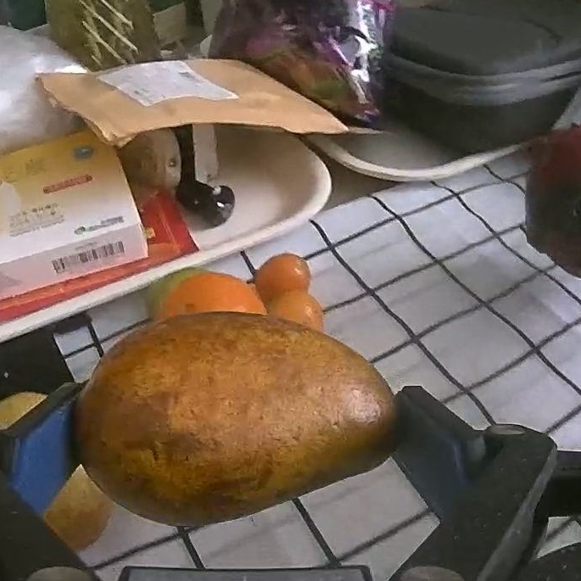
pixel of the checked tablecloth:
x=544, y=365
pixel of the brown-yellow mango:
x=237, y=416
the white tray at x=299, y=195 distance from lens:
38 cm
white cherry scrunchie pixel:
white cherry scrunchie not found
